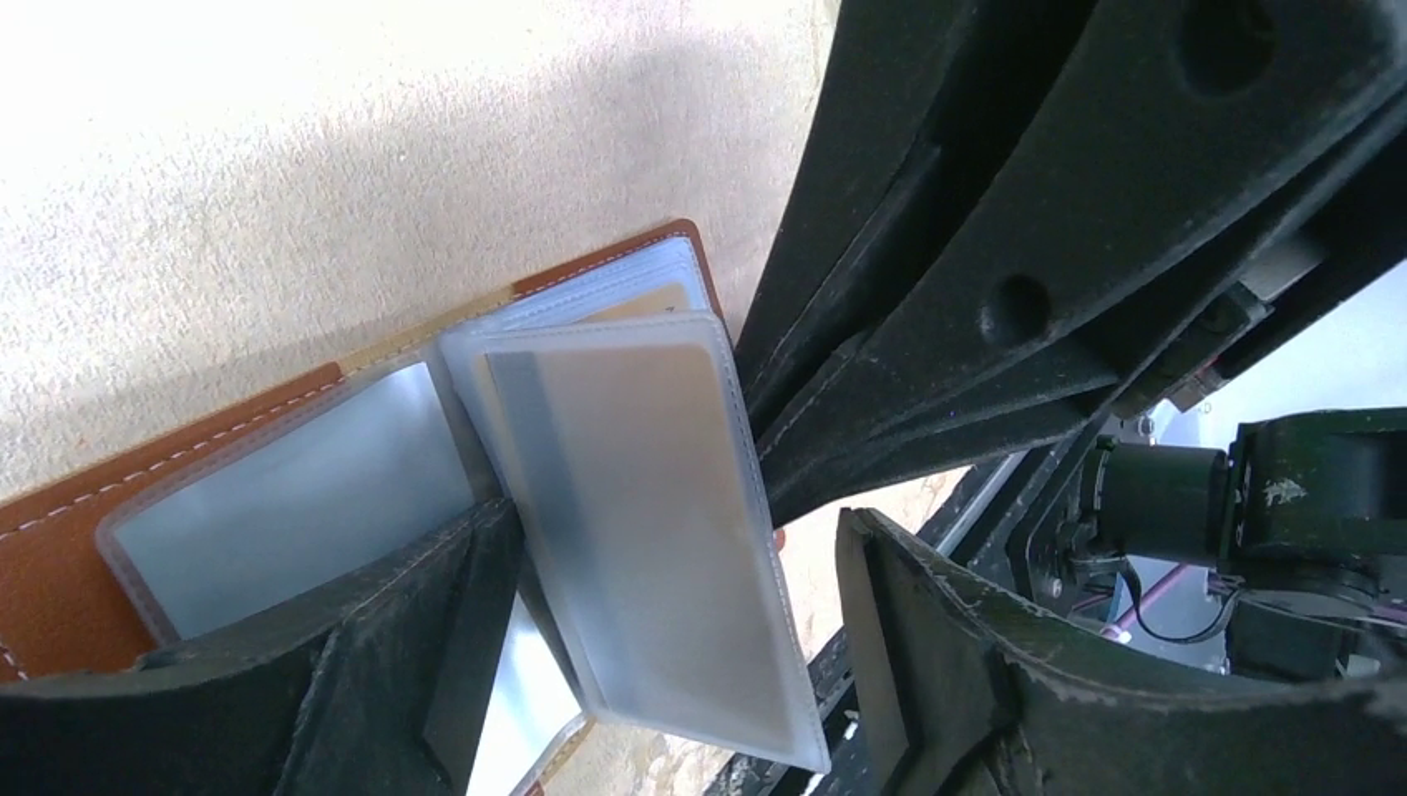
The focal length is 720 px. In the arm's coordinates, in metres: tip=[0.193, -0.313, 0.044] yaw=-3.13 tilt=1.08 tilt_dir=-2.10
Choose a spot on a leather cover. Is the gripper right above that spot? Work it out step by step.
Leather cover: pixel (70, 622)
Going straight down, the gripper lands at: (578, 503)
Offset right in the picture: about -0.093 m
Offset up in the picture: about -0.012 m
Picture right, in the arm's axes = (cos(yaw), sin(yaw)) = (cos(-3.13), sin(-3.13)) = (-1.000, -0.012)
Picture up, in the arm's axes = (-sin(yaw), cos(yaw)) = (0.012, -1.000)
Move = offset right * picture right + offset up * picture up = -0.093 * (-1.000, -0.012) + (-0.012) * (0.012, -1.000) = (0.093, 0.013) m
New position = tip + move = (0.193, -0.313) + (0.093, 0.013) = (0.286, -0.300) m
Length of the move = sqrt(0.093^2 + 0.013^2) = 0.094 m
Lined up (within 0.02 m)? 0.094 >= 0.02, so no
